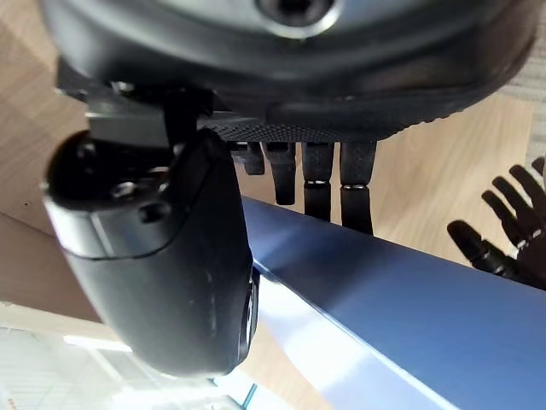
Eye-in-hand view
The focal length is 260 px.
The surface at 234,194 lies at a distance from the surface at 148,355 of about 4.7 centimetres.
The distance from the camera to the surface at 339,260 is 9.4 centimetres.
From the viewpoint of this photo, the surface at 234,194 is 6.7 centimetres away.
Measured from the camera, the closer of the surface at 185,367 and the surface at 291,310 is the surface at 185,367.
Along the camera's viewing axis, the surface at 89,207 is 4.3 centimetres out.
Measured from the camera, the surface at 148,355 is 6.6 centimetres away.
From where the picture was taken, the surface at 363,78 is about 4.5 centimetres away.
